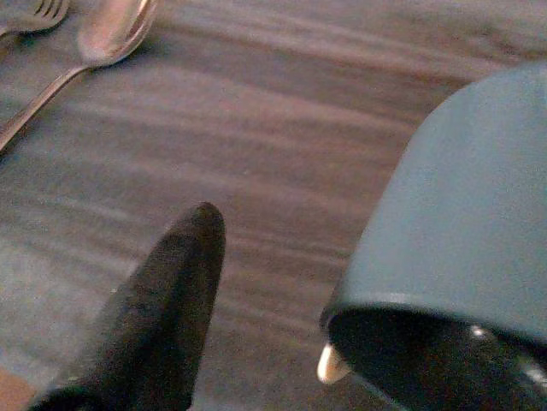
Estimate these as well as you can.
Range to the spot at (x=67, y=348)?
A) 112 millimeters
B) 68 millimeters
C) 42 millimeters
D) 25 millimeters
A
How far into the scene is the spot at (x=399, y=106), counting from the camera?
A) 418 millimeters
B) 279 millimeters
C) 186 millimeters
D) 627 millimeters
C
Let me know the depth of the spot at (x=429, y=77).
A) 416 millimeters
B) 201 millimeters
B
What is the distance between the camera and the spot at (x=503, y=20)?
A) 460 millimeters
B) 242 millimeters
B
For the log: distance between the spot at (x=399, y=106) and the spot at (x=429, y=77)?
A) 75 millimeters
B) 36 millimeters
B
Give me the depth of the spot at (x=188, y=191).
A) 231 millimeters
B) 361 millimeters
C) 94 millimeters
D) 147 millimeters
D
